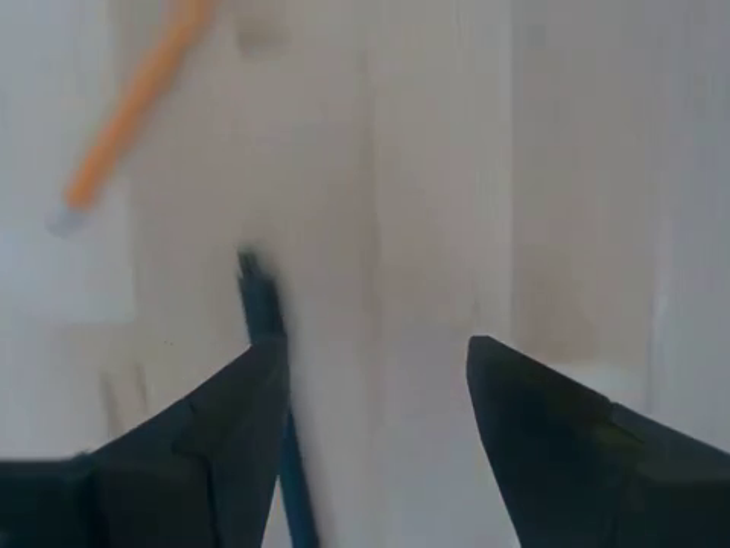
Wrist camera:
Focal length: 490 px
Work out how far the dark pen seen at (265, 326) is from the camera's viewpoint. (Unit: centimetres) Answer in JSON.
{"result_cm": 18.2}
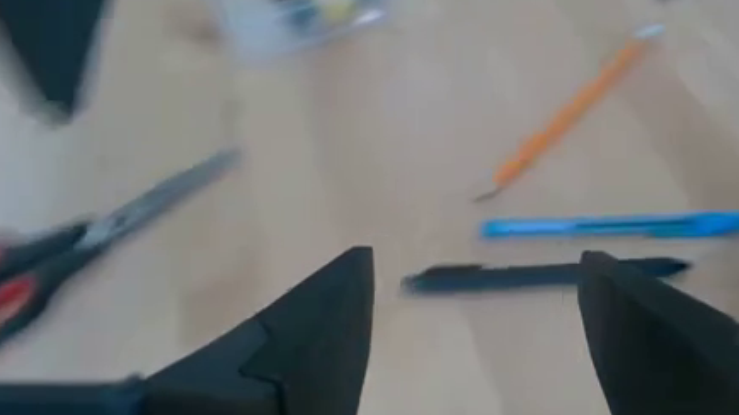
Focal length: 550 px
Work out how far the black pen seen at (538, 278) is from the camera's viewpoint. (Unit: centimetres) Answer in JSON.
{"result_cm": 27.4}
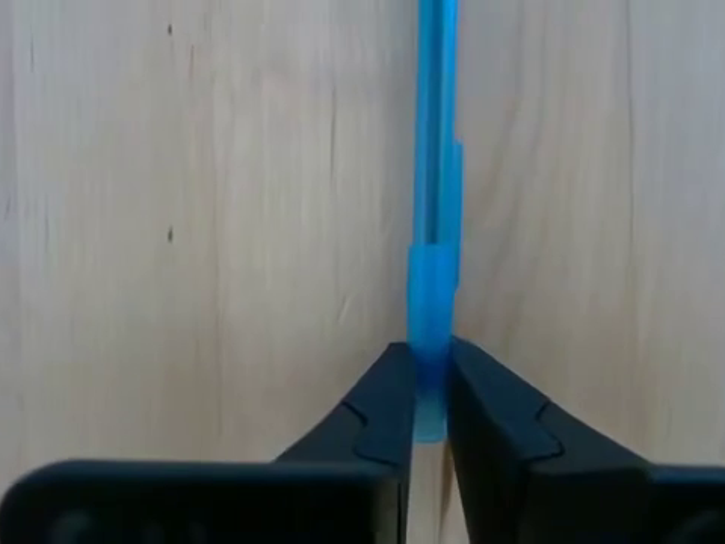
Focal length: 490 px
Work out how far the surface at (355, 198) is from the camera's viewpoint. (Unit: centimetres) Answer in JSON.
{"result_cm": 10.1}
